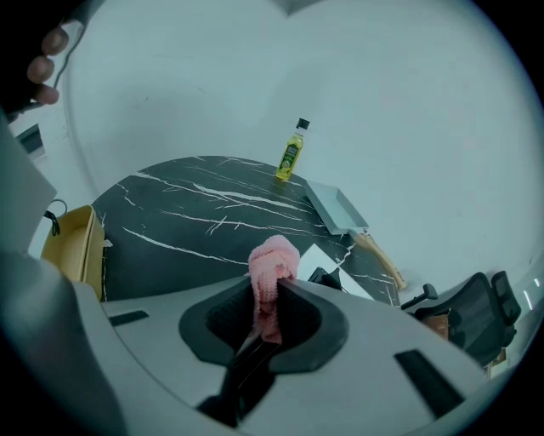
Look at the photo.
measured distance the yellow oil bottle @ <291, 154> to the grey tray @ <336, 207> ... 9.4 in
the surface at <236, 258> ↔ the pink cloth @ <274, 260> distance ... 5.0 in
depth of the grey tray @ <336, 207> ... 16.8 in
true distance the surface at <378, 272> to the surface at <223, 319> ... 15.5 in
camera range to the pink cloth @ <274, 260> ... 3.7 in
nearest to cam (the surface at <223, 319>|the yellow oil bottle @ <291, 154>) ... The surface at <223, 319>
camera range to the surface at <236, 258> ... 8.0 in
